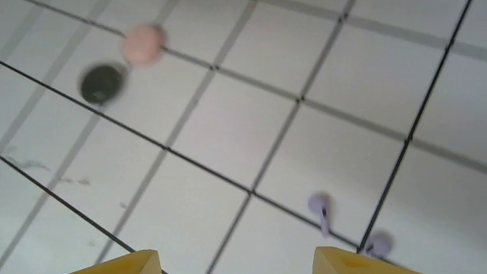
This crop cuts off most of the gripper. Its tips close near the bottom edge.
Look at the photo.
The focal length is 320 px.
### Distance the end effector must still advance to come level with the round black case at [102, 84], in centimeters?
Only counting the approach direction, the round black case at [102, 84] is forward of the fingertip plane by 27.5 cm.

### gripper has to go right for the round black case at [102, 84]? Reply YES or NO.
NO

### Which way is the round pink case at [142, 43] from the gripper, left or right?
With the gripper as reference, the round pink case at [142, 43] sits to the left.

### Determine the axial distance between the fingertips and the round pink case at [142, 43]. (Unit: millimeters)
The gripper's remaining advance to be level with the round pink case at [142, 43] is 299 mm.

